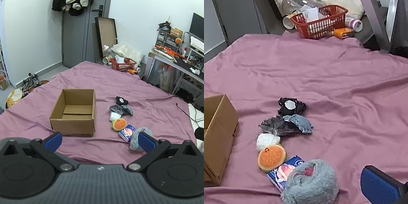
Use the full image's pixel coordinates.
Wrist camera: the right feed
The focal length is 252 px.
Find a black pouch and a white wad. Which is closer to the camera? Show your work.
Black pouch: pixel (291, 106), depth ≈ 57.6 cm
White wad: pixel (266, 141), depth ≈ 50.4 cm
Compare the depths: 50.4 < 57.6
Closer to the camera: white wad
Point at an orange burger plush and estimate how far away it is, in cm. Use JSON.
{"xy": [271, 158], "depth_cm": 46.5}
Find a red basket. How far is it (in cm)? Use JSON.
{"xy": [321, 20], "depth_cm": 84.6}
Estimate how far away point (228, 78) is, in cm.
78.5
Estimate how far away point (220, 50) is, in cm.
202.5
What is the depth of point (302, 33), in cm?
88.9
